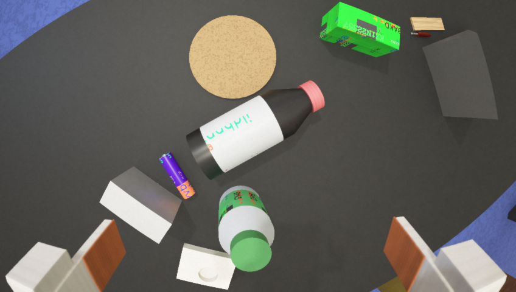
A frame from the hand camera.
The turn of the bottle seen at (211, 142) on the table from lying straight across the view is 28°.
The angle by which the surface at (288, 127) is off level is 32°.
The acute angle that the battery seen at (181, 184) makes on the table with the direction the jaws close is 62°.
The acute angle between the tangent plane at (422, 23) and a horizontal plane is 0°.
